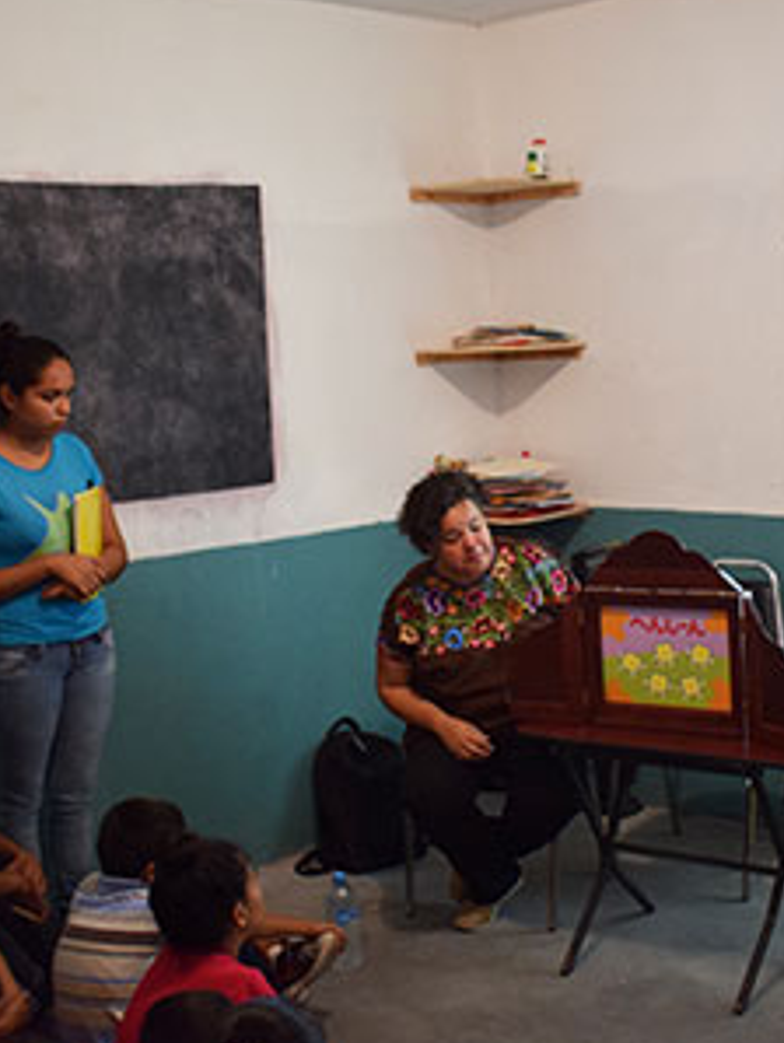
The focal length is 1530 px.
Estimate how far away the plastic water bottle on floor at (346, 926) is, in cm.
422.3
